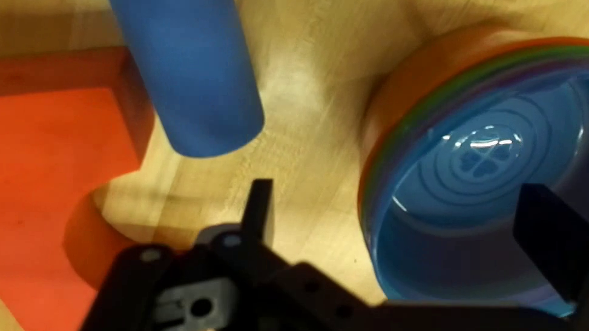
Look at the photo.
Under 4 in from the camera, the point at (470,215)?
no
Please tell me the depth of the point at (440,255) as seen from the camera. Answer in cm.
20.1 cm
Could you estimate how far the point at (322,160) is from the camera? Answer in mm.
215 mm
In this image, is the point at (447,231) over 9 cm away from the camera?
yes
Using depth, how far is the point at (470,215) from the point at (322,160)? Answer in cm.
7.6 cm
